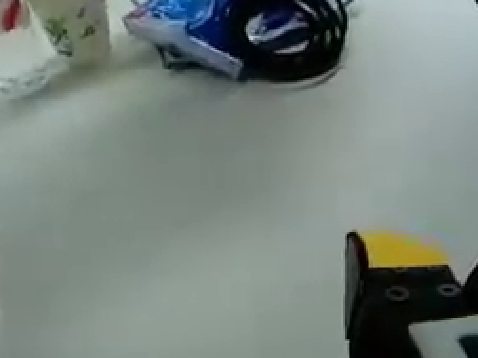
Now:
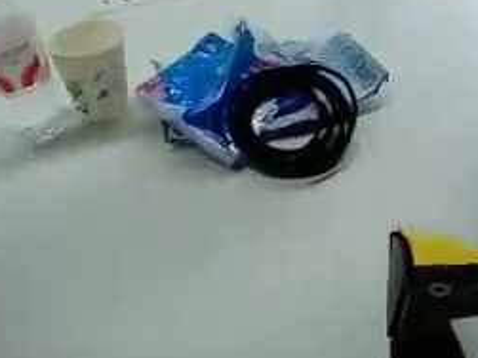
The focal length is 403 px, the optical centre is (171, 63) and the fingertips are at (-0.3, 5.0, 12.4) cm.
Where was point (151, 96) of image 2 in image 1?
[142, 21]
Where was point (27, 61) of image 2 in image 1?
[7, 1]
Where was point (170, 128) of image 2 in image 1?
[166, 51]
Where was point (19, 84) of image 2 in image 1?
[0, 28]
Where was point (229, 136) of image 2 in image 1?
[228, 50]
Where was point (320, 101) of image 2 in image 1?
[306, 12]
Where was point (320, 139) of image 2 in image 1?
[316, 43]
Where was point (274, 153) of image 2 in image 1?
[278, 58]
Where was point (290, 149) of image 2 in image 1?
[292, 53]
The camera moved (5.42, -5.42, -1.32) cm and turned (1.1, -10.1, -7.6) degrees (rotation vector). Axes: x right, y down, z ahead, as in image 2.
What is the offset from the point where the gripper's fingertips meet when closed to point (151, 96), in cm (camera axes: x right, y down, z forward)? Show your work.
Match in image 1: (142, 21)
Lens distortion: small
Without the rotation = (142, 21) rotated by (-1.1, 10.1, 7.6) degrees = (218, 30)
Parallax in x = 218 - 151 = 67 px
Pixels from centre = 218 - 171 = 47 px
Depth = (focal length · move right - pixels from centre · move ahead) / parallax = (403 · 5.42 - 47 · (-1.32)) / 67 = (2184.26 - (-62.04)) / 67 = 2246.3 / 67 = 33.5 cm
Right of the camera = (x - centre x) · depth / focal length = (151 - 171) · 33.5 / 403 = -1.7 cm
Down from the camera = (y - centre y) · depth / focal length = (96 - 63) · 33.5 / 403 = 2.7 cm
Offset = (right, down, depth) - fingertips = (-1.7, 2.7, 33.5) - (-0.3, 5.0, 12.4) = (-1.4, -2.3, 21.1) cm
Between the fingers? no
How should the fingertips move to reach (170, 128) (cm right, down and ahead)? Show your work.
Match in image 1: (166, 51)
Lens distortion: small
Without the rotation = (166, 51) rotated by (-1.1, 10.1, 7.6) degrees = (239, 63)
Parallax in x = 239 - 170 = 69 px
Pixels from centre = 239 - 171 = 68 px
Depth = (focal length · move right - pixels from centre · move ahead) / parallax = (403 · 5.42 - 68 · (-1.32)) / 69 = (2184.26 - (-89.76)) / 69 = 2274.02 / 69 = 33.0 cm
Right of the camera = (x - centre x) · depth / focal length = (170 - 171) · 33.0 / 403 = -0.1 cm
Down from the camera = (y - centre y) · depth / focal length = (128 - 63) · 33.0 / 403 = 5.3 cm
Offset = (right, down, depth) - fingertips = (-0.1, 5.3, 33.0) - (-0.3, 5.0, 12.4) = (0.2, 0.3, 20.6) cm
Between the fingers? no
